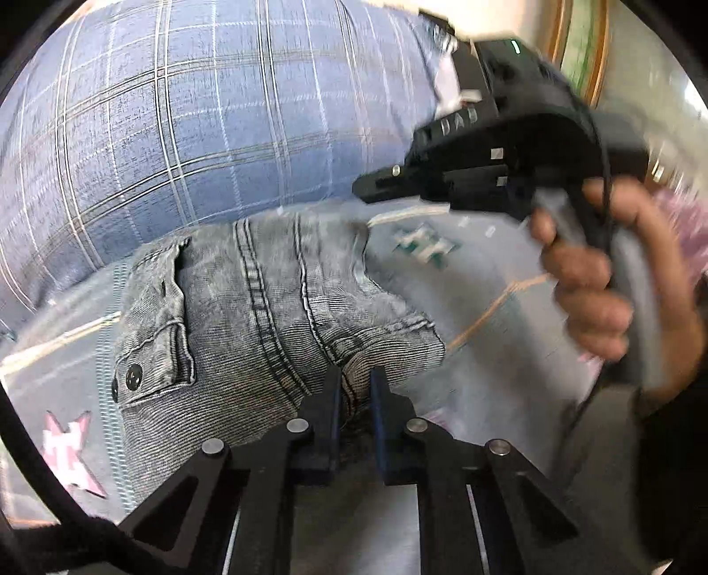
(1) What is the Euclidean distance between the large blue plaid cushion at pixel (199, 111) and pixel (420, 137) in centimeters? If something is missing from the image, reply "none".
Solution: 32.1cm
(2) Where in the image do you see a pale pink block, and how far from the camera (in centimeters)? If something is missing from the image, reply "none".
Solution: none
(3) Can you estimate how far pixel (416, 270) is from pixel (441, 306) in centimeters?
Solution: 5.6cm
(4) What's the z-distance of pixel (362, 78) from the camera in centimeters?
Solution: 35.6cm
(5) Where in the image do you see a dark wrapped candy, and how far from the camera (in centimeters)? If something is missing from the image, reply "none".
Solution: none
